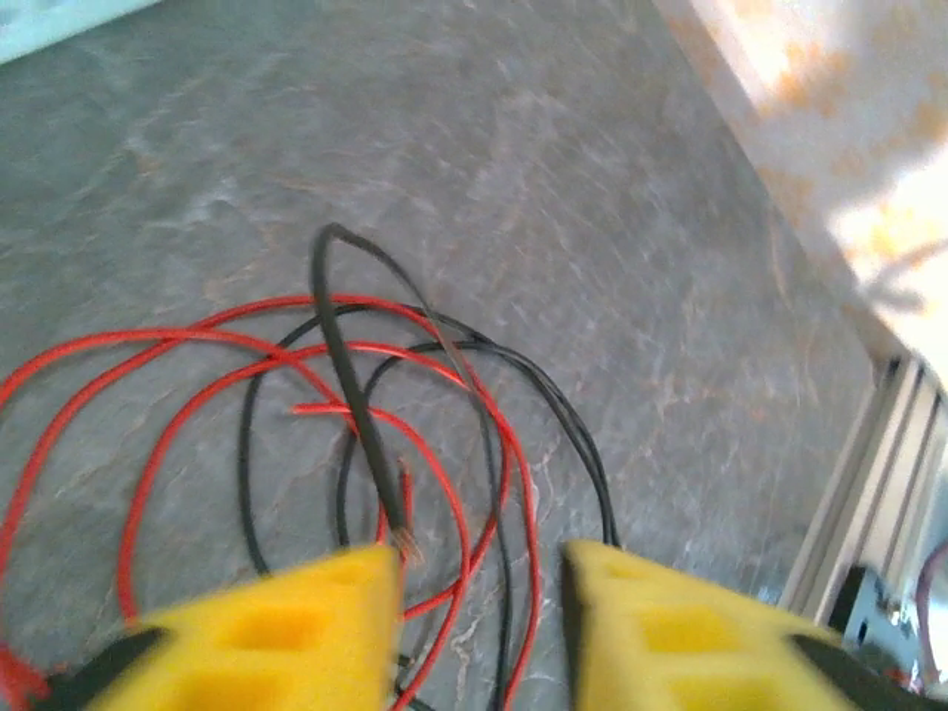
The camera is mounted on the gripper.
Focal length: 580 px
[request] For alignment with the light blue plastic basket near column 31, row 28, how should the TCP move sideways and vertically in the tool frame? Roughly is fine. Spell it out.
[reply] one hundred forty-one millimetres to the left, eighty-six millimetres up
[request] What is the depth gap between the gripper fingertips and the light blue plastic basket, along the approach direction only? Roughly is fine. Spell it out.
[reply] one hundred thirty-eight millimetres
